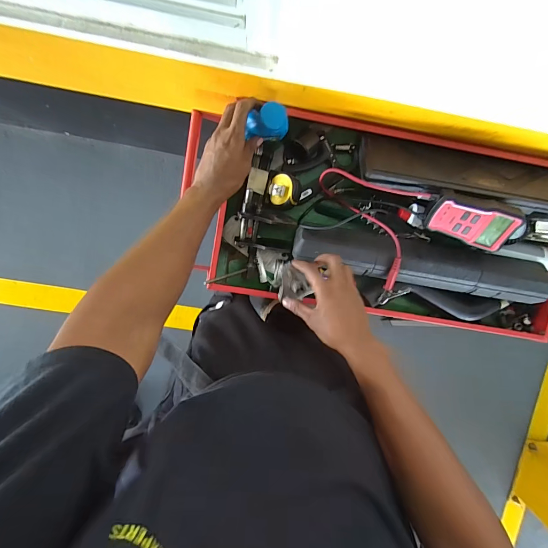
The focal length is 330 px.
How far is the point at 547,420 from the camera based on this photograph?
5.198ft

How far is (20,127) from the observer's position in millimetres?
1255

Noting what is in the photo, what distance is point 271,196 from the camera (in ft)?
2.01

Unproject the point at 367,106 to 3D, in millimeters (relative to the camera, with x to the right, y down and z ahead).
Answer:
(155, -280, 545)

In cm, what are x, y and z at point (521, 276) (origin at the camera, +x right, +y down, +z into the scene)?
(45.0, 0.5, 59.5)

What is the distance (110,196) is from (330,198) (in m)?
1.12

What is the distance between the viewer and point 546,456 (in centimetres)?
152.1

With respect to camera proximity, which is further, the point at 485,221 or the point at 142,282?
the point at 485,221

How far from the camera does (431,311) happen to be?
2.205 ft

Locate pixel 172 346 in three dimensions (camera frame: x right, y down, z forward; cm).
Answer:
(-15.5, 11.0, 49.7)

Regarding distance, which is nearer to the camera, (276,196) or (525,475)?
(276,196)

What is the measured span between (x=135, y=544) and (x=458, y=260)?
616 mm

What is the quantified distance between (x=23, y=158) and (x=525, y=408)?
2394 millimetres

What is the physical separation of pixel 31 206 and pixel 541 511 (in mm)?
2626

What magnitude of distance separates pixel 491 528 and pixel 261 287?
471 mm

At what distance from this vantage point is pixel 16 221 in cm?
138.4

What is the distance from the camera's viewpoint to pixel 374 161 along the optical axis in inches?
22.38

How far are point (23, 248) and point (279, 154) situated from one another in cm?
137.2

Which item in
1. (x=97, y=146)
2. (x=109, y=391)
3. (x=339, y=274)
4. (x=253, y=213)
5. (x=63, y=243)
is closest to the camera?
(x=109, y=391)

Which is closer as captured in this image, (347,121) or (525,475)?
(347,121)

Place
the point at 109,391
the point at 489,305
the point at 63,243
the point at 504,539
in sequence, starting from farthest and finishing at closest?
the point at 63,243 → the point at 489,305 → the point at 504,539 → the point at 109,391

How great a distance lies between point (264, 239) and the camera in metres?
0.66

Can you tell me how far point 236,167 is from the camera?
489 millimetres
